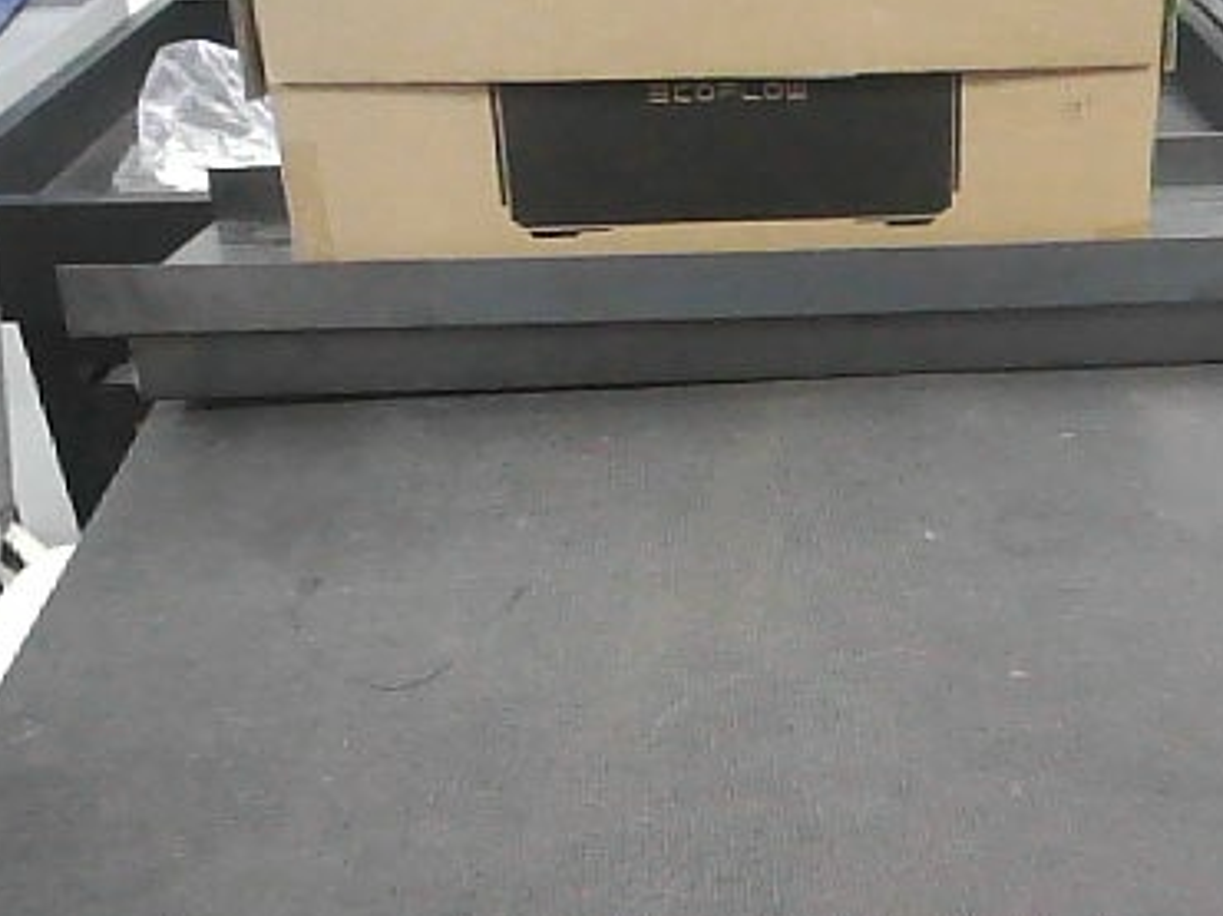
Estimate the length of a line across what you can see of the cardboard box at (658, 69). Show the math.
Real size ≈ 45.8 cm
Edge pixels: (266, 69), (1158, 69)
Size in pixels = 1158 − 266 = 892 px
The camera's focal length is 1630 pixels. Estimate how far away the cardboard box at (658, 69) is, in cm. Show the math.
Depth = focal length × real size / size in pixels = 1630 × 45.8 / 892 = 83.7 cm
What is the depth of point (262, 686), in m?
0.686
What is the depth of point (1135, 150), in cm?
87.9
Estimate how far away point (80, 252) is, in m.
1.240
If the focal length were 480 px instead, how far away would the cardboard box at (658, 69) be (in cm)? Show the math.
Depth = focal length × real size / size in pixels = 480 × 45.8 / 892 = 24.6 cm
